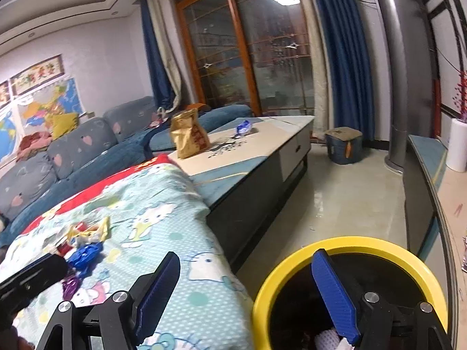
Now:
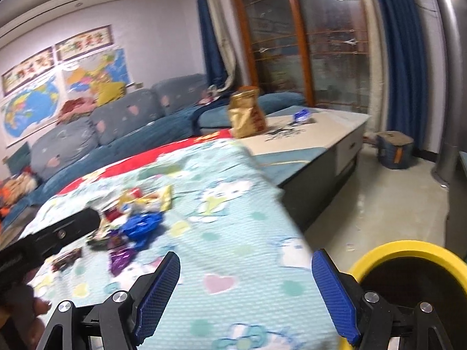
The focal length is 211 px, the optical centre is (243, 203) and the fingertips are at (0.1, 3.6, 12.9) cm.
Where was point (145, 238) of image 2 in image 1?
[87, 267]
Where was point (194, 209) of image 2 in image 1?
[126, 236]
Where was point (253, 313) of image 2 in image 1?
[164, 322]
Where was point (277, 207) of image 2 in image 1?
[195, 225]
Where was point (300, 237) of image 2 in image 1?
[212, 251]
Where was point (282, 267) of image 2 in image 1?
[191, 280]
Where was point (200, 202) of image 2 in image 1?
[131, 229]
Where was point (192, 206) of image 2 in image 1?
[124, 233]
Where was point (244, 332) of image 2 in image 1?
[157, 339]
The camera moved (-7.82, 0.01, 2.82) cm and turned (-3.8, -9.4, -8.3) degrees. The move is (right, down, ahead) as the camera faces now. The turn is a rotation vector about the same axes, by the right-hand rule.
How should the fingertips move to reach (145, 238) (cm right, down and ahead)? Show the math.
Same point in image 1: (87, 267)
Lens distortion: too large to triangulate
Depth by eye ≈ 27.9 cm
Right of the camera ≈ -14.2 cm
Down from the camera ≈ 5.2 cm
From the fingertips = (right, down, depth) - fingertips = (-14.2, 5.2, 27.9) - (0.1, 3.6, 12.9) = (-14.3, 1.6, 15.0) cm
Between the fingers? no
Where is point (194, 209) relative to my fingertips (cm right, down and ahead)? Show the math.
Same point in image 1: (126, 236)
Lens distortion: too large to triangulate
Depth by eye ≈ 34.4 cm
Right of the camera ≈ -8.1 cm
Down from the camera ≈ 1.1 cm
From the fingertips = (right, down, depth) - fingertips = (-8.1, 1.1, 34.4) - (0.1, 3.6, 12.9) = (-8.2, -2.5, 21.5) cm
Between the fingers? no
